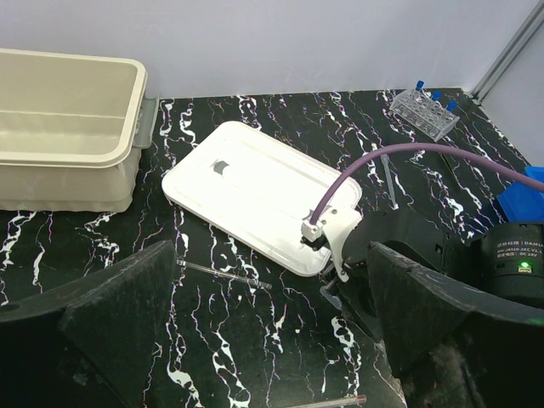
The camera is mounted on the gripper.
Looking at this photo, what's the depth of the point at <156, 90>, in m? Estimated at 0.664 meters.
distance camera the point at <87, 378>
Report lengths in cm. The depth is 8.1 centimeters.
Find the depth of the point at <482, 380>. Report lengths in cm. I'd estimate 6.8 centimeters.
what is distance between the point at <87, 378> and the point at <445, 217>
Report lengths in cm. Somewhere around 63.5 centimeters.
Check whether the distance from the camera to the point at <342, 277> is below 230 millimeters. No.
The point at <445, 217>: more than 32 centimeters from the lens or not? Yes.
